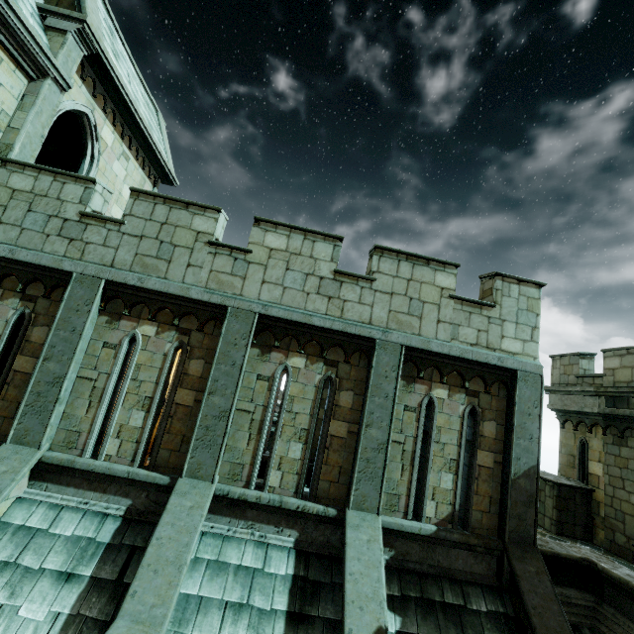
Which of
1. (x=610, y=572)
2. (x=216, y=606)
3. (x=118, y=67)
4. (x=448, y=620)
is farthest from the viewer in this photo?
(x=118, y=67)

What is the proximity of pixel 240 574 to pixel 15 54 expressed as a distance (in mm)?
11769

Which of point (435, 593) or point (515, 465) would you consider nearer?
point (435, 593)

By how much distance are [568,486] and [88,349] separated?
45.1 ft

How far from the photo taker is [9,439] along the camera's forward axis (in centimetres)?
577

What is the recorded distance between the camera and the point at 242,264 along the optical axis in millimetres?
6887

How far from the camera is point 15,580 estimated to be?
16.0 ft

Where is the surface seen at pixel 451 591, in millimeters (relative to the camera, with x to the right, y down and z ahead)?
(2478, 5074, 5852)

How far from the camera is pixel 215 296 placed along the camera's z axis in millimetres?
6648

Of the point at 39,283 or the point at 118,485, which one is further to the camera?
the point at 39,283

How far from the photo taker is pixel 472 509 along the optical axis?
21.2 ft

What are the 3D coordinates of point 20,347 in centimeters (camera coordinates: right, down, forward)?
(-594, 60, 634)

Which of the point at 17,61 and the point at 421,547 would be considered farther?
the point at 17,61

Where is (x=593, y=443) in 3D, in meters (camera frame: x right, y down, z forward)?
(9.00, 4.11, 10.30)

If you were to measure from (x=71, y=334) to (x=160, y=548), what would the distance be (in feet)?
14.0

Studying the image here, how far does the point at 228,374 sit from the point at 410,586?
5.17 m

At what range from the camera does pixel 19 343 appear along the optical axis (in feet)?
20.7

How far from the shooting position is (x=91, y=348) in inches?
255

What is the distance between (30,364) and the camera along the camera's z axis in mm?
6301

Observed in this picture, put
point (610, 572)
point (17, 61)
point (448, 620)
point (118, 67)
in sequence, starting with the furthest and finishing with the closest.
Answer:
point (118, 67) > point (17, 61) > point (610, 572) > point (448, 620)

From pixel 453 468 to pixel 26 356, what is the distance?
353 inches

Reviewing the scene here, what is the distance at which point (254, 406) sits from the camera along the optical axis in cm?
652

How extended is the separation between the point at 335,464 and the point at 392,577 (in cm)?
217
